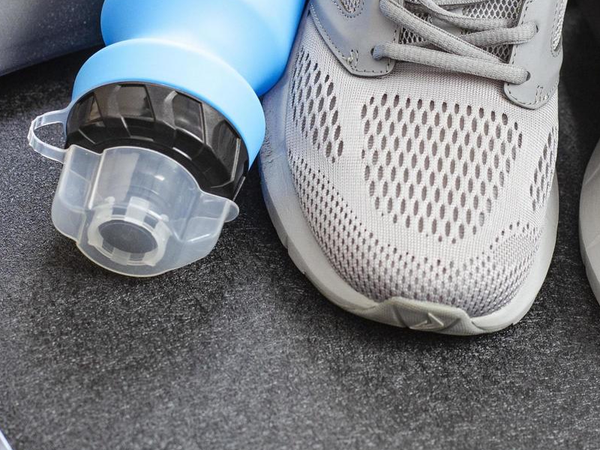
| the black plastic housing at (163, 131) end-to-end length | 60 mm |
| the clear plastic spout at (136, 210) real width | 56 mm |
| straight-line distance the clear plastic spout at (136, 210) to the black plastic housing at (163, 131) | 28 mm |
